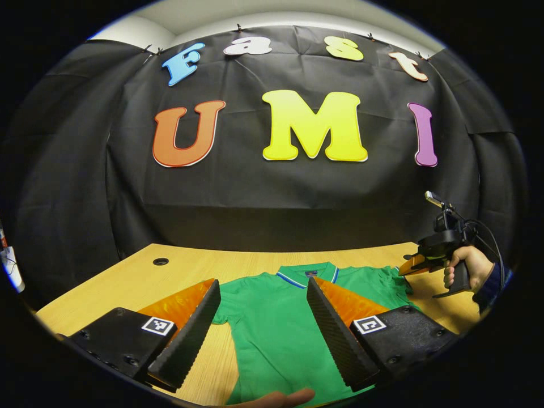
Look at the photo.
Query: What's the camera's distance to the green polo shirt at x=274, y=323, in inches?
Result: Estimated at 9.5 inches.
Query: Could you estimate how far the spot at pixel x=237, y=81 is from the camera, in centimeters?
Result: Approximately 53.3 centimeters.
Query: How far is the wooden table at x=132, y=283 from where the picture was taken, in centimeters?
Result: The camera is 30.3 centimeters from the wooden table at x=132, y=283.
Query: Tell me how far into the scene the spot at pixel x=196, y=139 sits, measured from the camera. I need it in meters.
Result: Approximately 0.547 meters.
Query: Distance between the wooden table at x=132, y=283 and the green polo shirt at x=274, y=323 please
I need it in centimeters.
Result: Just about 35.1 centimeters.
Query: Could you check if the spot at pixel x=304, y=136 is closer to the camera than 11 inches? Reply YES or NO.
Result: NO
